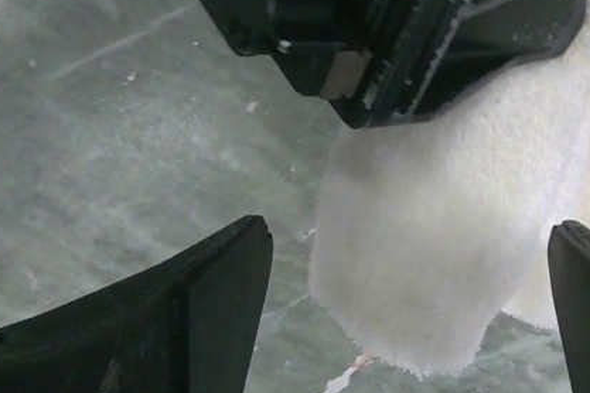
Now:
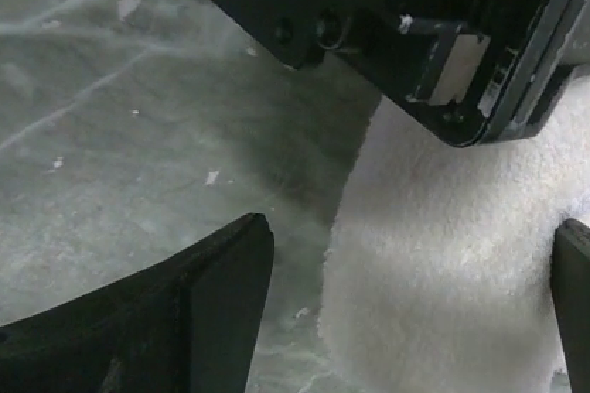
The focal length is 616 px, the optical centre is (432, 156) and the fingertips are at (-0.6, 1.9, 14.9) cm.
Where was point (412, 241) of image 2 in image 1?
[379, 193]
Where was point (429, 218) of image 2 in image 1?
[392, 176]
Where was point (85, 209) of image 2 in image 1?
[149, 118]
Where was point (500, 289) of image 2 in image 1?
[451, 241]
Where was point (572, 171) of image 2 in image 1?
[525, 145]
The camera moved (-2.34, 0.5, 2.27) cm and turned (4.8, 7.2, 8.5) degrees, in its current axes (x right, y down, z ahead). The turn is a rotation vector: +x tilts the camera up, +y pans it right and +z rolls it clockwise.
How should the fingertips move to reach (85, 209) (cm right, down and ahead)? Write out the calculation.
Same point in image 1: (149, 118)
Lens distortion: small
Corrected for the turn = (149, 118) rotated by (-4.8, -7.2, -8.5) degrees = (50, 220)
Disparity in x = 50 - 85 = -35 px
Pixels from centre = 50 - 432 = -382 px
Depth = (focal length * move right - pixels from centre * move ahead) / disparity = (616 * (-2.34) - (-382) * 2.27) / (-35) = (-1441.44 - (-867.14)) / (-35) = -574.3 / (-35) = 16.4 cm
Right of the camera = (x - centre x) * depth / focal length = (85 - 432) * 16.4 / 616 = -9.2 cm
Down from the camera = (y - centre y) * depth / focal length = (209 - 156) * 16.4 / 616 = 1.4 cm
Offset = (right, down, depth) - fingertips = (-9.2, 1.4, 16.4) - (-0.6, 1.9, 14.9) = (-8.6, -0.5, 1.5) cm
If I closed now, would that point be between the fingertips? no
